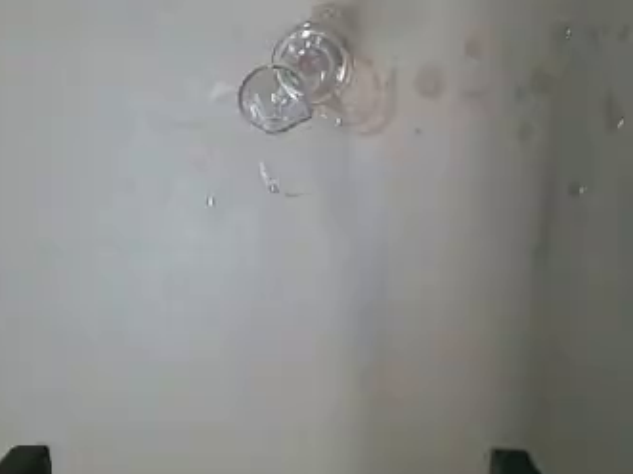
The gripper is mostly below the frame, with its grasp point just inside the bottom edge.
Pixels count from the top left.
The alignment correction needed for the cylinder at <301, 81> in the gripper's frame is 0.9 centimeters left and 10.2 centimeters up.
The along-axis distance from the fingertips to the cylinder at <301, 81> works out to 41.8 centimeters.
